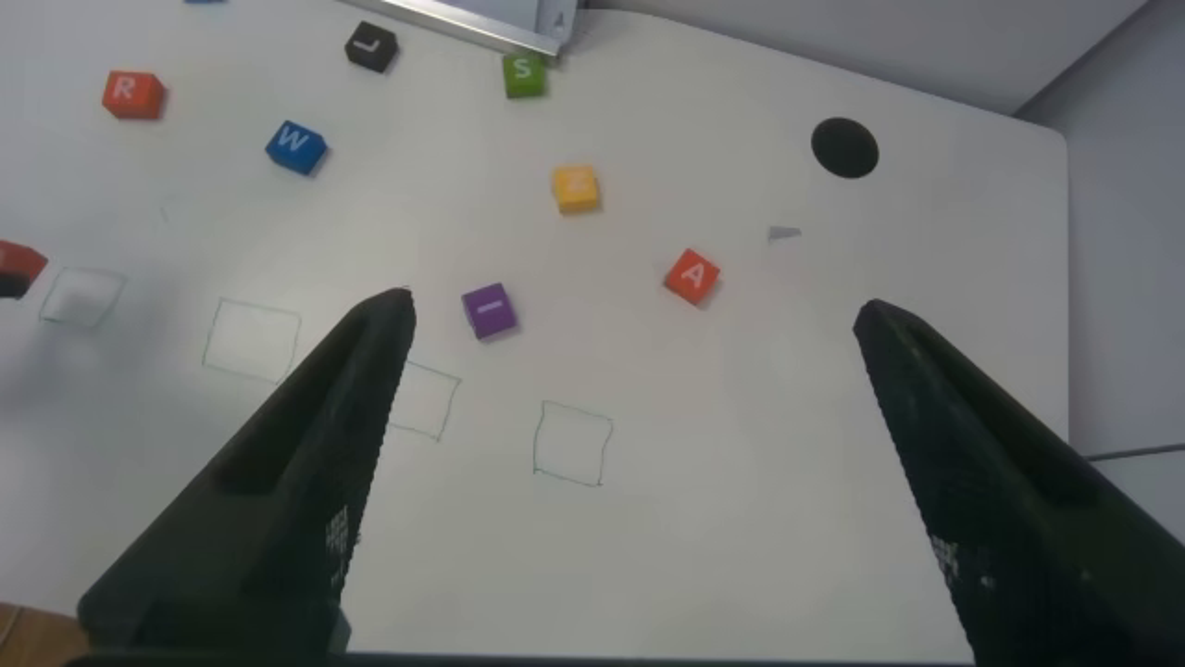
> In the real world, how wide is the purple block at 487,302? I need it in cm. Format: JSON
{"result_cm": 3.0}
> Quick one: depth of the purple block at 487,302? I need it in cm. Format: JSON
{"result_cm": 41.6}
> how far away is the green square at 524,73 from the camera in this shot
I need it in cm. Format: JSON
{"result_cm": 47.2}
